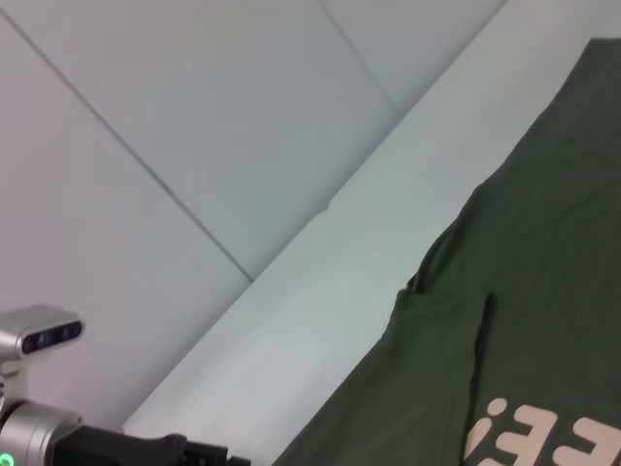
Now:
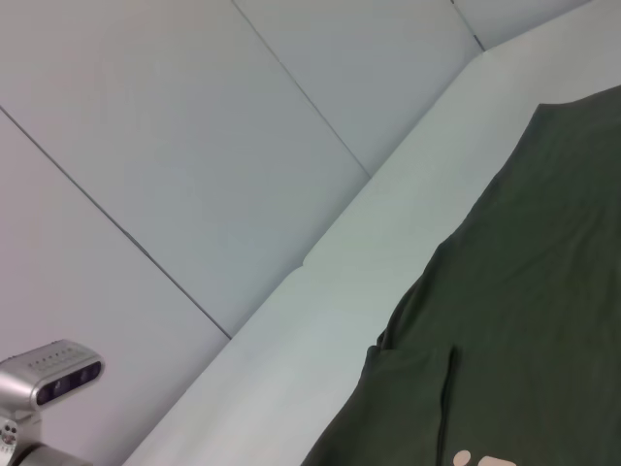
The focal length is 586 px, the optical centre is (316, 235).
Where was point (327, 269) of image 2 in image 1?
[354, 211]
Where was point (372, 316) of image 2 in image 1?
[401, 259]
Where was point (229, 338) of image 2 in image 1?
[250, 281]
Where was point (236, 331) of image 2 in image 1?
[258, 274]
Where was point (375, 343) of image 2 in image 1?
[404, 287]
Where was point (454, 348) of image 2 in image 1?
[490, 295]
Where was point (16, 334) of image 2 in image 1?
[40, 267]
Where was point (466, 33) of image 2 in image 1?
out of view
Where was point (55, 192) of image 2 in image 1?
[77, 124]
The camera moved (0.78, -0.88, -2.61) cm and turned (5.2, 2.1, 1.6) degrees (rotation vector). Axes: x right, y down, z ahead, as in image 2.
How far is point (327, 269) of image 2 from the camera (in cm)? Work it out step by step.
Same point in image 1: (354, 211)
Lens distortion: small
Without the rotation = (354, 211) rotated by (-5.2, -2.1, -1.6) degrees = (333, 263)
Shift in x = 333 − 327 = 6 px, too small to triangulate
Depth ≈ 85.8 cm
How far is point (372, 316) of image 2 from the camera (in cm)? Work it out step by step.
Same point in image 1: (401, 259)
Lens distortion: small
Without the rotation = (401, 259) rotated by (-5.2, -2.1, -1.6) degrees = (381, 310)
Shift in x = 381 − 372 = 9 px, too small to triangulate
Depth ≈ 66.0 cm
